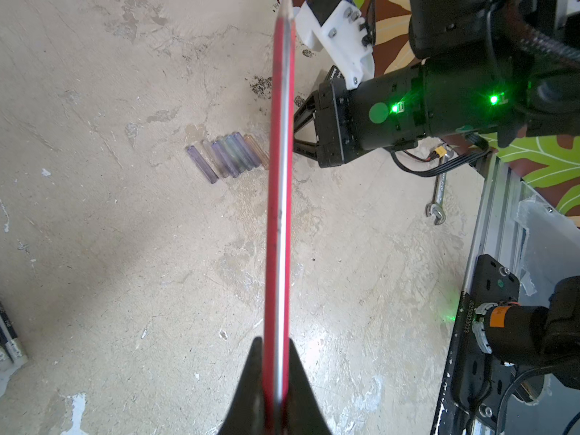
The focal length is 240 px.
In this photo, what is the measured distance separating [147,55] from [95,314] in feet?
0.928

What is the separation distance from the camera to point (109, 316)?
0.670 ft

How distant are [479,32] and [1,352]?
1.265 feet

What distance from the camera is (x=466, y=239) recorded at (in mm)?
395

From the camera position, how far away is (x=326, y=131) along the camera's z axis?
214 millimetres

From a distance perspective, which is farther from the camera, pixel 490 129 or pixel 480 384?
pixel 480 384

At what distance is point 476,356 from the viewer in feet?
1.072

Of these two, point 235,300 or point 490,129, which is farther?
point 235,300

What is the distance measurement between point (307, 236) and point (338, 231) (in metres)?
0.044

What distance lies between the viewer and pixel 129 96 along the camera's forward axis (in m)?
0.267

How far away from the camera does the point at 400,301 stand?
0.320 meters

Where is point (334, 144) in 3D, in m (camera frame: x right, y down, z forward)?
(0.037, -0.059, 0.213)

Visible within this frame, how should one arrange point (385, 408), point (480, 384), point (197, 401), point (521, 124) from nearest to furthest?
1. point (521, 124)
2. point (197, 401)
3. point (385, 408)
4. point (480, 384)

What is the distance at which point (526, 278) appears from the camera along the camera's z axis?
40.8 cm

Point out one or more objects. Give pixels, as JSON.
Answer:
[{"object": "red pencil", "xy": [278, 189]}]

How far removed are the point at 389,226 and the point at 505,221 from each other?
0.242 meters

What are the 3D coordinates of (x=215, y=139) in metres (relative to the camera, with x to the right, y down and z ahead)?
(-0.091, -0.089, 0.290)

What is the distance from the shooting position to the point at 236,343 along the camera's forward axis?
0.237 m
